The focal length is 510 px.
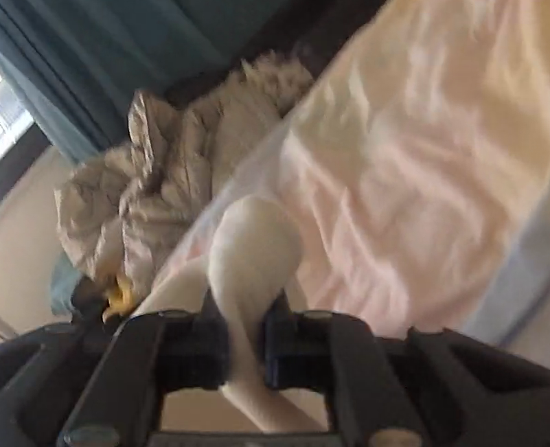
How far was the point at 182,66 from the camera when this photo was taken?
1550mm

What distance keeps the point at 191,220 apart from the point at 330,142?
2.038 feet

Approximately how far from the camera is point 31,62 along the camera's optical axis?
1.34m

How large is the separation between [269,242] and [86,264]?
1.23 metres

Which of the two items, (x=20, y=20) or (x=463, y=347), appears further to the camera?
(x=20, y=20)

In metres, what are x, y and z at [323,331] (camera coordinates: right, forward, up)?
(0.009, 0.096, -0.021)

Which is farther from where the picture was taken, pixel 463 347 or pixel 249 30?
pixel 249 30

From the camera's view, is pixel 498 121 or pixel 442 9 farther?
pixel 442 9

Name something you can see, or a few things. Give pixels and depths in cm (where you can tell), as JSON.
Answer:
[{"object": "pastel bed sheet", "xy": [496, 139], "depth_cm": 37.7}, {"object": "cream cloth", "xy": [248, 249]}]

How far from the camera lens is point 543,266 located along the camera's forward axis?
0.27 metres

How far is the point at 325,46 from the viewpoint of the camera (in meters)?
1.00

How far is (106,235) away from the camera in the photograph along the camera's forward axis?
1188mm

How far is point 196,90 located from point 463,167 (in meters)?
1.22

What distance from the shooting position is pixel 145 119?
1.15 metres

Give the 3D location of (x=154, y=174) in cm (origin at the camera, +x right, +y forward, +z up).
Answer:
(-27.8, 115.7, 11.1)

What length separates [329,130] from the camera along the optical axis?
0.58 m

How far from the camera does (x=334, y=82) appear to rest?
0.65m

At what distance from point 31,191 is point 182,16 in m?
0.74
